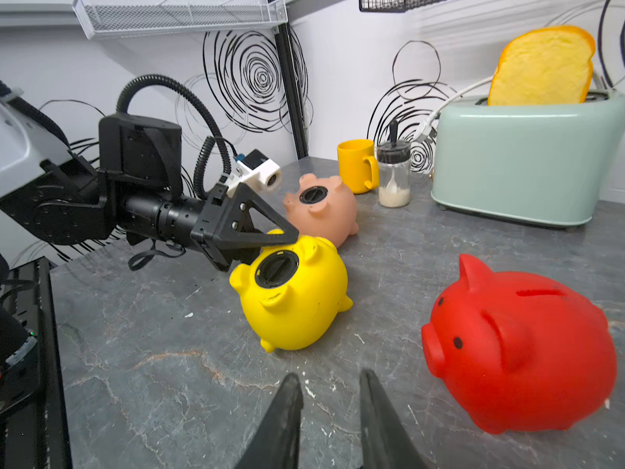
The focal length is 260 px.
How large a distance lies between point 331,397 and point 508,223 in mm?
377

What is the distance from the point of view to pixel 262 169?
0.34 meters

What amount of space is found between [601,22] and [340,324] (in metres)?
0.58

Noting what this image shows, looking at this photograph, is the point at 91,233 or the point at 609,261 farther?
the point at 609,261

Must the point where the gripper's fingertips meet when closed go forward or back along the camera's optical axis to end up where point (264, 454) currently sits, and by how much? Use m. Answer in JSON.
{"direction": "back", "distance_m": 0.035}

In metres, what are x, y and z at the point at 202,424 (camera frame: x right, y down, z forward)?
(-0.100, 0.161, 0.246)

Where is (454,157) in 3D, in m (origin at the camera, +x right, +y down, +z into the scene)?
(0.230, -0.117, 0.411)

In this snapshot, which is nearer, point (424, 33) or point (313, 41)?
point (424, 33)

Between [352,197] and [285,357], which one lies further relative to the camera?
[352,197]

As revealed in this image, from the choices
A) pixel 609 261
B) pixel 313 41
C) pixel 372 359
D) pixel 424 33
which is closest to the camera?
pixel 372 359

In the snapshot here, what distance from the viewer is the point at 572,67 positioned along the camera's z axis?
0.999ft

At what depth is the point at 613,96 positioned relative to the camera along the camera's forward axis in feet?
0.98

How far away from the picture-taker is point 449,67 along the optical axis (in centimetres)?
55.0

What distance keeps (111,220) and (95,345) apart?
17.2 cm

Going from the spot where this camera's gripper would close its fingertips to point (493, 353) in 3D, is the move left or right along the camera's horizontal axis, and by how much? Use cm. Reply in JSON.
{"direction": "right", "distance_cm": 10.6}

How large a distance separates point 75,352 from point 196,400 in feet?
0.66

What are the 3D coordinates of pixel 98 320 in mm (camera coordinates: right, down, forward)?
(-304, 114, 394)

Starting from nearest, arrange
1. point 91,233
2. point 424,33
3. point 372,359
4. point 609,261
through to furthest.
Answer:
point 372,359
point 91,233
point 609,261
point 424,33

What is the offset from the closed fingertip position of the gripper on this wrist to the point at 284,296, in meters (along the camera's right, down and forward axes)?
(-0.030, 0.000, 0.134)

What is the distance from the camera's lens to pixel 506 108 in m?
0.35

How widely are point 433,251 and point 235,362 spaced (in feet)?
0.99

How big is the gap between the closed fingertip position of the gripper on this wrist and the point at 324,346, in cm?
20.3

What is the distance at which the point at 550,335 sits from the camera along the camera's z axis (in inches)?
5.89

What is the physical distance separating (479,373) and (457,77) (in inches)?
23.26

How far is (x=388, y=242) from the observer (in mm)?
422

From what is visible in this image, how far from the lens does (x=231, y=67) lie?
748mm

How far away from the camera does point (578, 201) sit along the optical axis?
1.088ft
